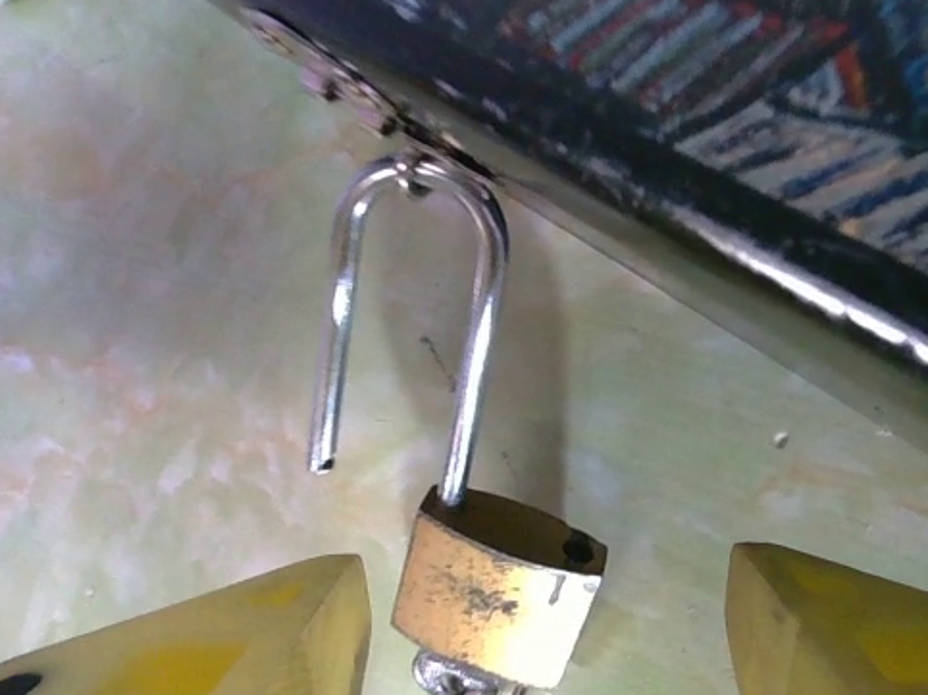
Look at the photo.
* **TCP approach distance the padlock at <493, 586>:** 1.5 centimeters.
